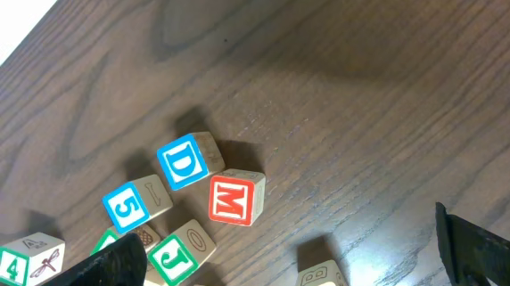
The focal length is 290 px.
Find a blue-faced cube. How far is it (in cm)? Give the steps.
Position in the image: (191, 159)
Edges: (164, 170), (217, 146)
Apparent size = √((217 - 164)² + (170 - 146)²) = 58 px
Actual size ≈ 3.9 cm
Distance from the camera = focal length × actual size / apparent size = 290 × 3.9 / 58 = 19.5 cm
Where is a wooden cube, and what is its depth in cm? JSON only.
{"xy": [30, 256], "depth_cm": 22.6}
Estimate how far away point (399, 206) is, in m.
0.197
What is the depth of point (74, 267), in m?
0.073
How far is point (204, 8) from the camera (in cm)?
21.3
